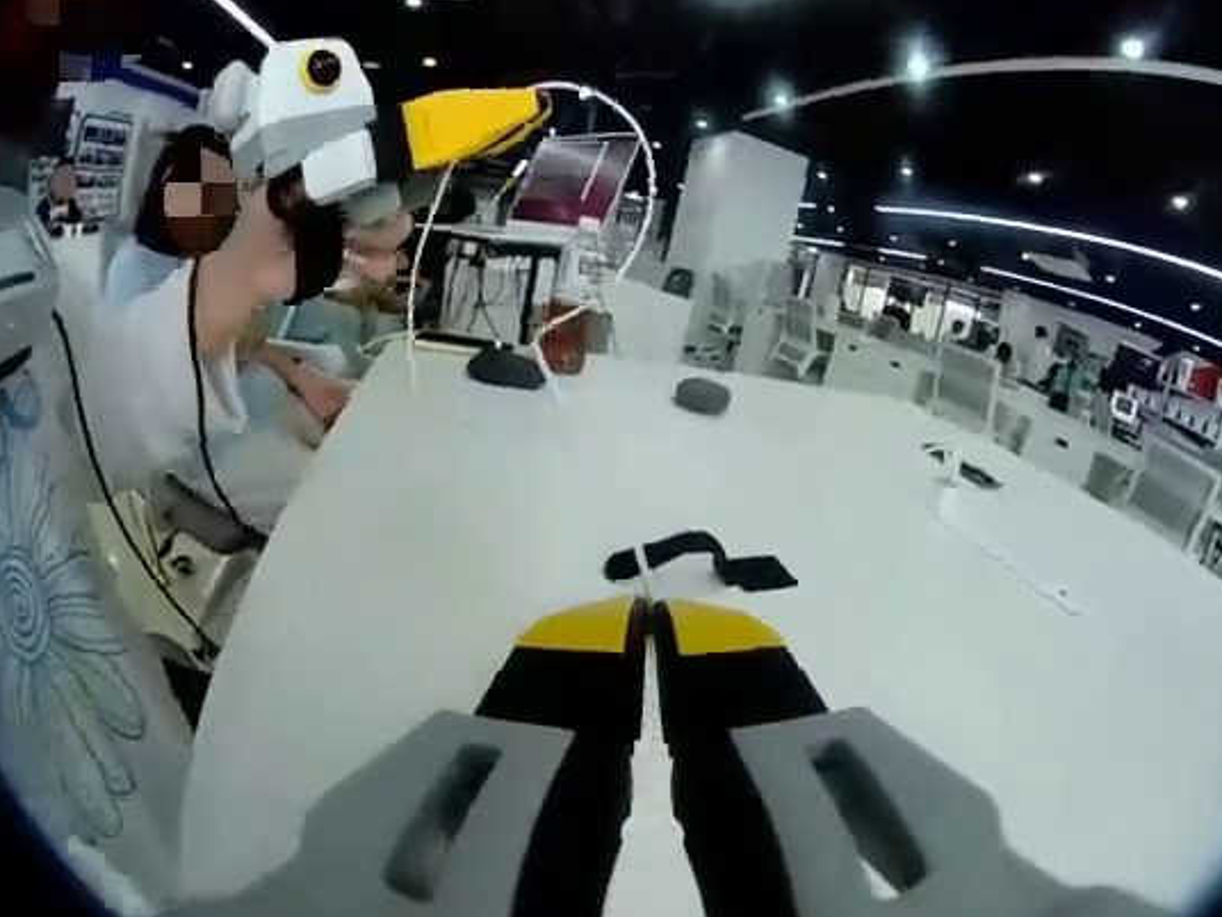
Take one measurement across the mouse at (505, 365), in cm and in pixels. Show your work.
True size ~ 8.7 cm
Edge pixels: (471, 362), (541, 370)
Apparent size = sqrt((541 - 471)**2 + (370 - 362)**2) = 70 px
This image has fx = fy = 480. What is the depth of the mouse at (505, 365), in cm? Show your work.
Depth = focal length * true size / apparent size = 480 * 8.7 / 70 = 59.7 cm
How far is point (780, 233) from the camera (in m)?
4.80
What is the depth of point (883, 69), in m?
2.64
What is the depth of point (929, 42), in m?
2.08
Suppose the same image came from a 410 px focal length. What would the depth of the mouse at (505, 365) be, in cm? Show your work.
Depth = focal length * true size / apparent size = 410 * 8.7 / 70 = 51.0 cm
